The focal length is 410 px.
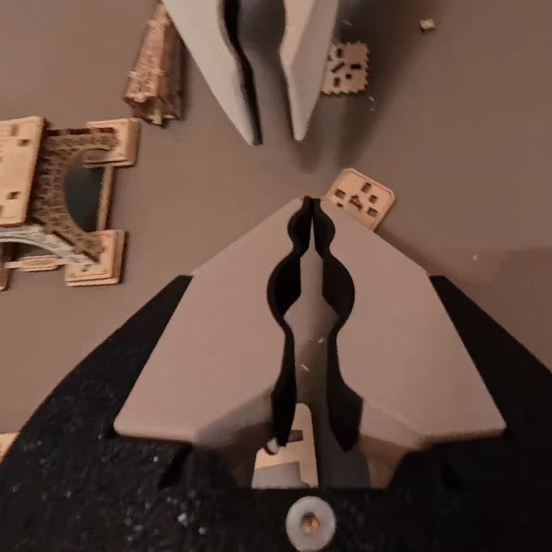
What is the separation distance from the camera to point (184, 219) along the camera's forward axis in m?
0.192

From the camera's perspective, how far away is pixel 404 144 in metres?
0.172

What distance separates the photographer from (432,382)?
0.072 metres

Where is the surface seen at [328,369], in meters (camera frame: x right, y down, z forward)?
(0.011, 0.018, 0.083)

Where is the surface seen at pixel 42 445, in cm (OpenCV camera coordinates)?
(-3.4, 2.5, 6.8)

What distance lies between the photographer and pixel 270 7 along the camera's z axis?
0.669 ft

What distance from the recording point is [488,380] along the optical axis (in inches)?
2.79

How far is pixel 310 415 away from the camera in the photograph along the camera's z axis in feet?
0.519

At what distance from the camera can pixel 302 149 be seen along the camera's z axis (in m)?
0.184

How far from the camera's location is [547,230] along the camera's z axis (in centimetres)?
15.0

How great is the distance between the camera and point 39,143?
0.175 metres

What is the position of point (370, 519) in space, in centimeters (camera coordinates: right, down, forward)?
(1.2, 2.9, 5.2)
